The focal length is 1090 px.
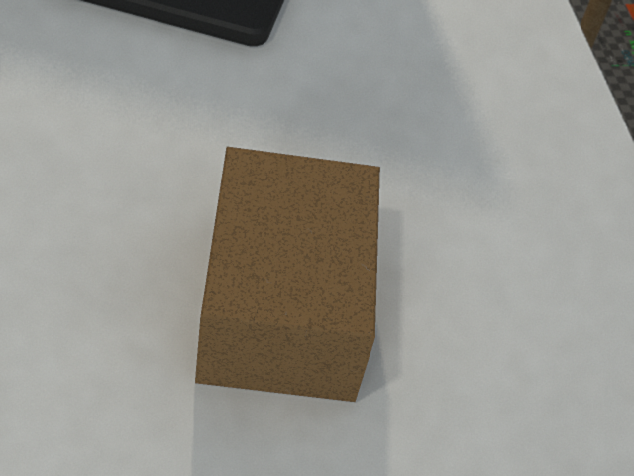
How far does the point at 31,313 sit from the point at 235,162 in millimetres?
104

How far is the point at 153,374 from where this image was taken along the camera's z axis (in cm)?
43.8

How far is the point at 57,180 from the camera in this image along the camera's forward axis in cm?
49.3

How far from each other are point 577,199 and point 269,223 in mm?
175

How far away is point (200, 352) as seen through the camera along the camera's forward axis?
0.419 meters

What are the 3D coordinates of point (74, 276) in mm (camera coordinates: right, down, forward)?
(-103, 16, 463)

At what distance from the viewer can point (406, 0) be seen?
605mm

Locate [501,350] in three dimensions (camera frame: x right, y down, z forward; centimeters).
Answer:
(7.9, 4.8, 46.8)

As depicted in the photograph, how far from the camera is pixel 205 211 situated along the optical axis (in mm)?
494

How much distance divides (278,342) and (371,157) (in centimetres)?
14.7

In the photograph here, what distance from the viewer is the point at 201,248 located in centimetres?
48.0

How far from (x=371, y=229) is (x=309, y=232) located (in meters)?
0.025

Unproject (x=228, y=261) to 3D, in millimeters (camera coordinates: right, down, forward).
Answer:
(-34, 9, 417)

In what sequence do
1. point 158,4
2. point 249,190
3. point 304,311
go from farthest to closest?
point 158,4
point 249,190
point 304,311

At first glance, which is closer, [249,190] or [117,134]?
[249,190]

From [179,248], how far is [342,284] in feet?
0.309

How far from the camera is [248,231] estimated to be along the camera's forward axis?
16.81 inches

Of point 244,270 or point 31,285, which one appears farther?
point 31,285

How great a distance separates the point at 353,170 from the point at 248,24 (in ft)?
0.461

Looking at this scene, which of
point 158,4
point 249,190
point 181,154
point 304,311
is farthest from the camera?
point 158,4

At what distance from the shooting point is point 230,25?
557 millimetres

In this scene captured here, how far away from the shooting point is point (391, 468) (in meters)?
0.426
